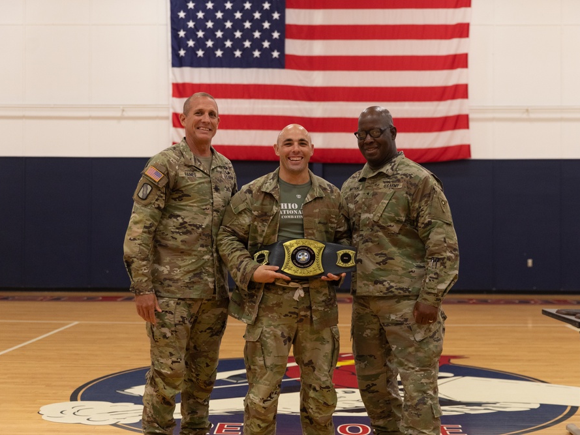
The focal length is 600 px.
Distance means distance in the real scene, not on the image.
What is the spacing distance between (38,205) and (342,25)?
6.45 metres

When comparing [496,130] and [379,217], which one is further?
[496,130]

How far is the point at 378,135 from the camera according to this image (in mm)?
3436

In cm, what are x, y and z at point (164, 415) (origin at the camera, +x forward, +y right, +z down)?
(340, -71, 111)

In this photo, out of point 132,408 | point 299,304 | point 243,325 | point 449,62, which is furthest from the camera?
point 449,62

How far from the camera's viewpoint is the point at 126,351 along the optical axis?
253 inches

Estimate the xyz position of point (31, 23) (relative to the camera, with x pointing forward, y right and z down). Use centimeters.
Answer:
(1101, -470, -353)

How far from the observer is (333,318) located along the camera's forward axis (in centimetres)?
328

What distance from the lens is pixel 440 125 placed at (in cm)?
1051

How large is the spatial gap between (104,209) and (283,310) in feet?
28.2

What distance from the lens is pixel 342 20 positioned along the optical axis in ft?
34.7

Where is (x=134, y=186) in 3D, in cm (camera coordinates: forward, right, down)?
(1101, -283, -56)

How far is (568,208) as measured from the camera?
1073 cm

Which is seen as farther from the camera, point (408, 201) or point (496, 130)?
point (496, 130)

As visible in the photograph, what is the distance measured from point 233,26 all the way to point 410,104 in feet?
11.3

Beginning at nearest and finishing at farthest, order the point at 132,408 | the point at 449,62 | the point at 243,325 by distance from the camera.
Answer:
the point at 132,408
the point at 243,325
the point at 449,62

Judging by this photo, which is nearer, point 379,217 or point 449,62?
point 379,217

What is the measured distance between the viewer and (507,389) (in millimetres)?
4937

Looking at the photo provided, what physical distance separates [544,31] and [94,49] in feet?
26.5

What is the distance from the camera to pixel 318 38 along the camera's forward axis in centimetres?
1063

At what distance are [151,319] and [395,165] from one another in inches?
64.6

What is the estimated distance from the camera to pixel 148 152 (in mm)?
11050

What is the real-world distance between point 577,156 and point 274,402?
9.40m
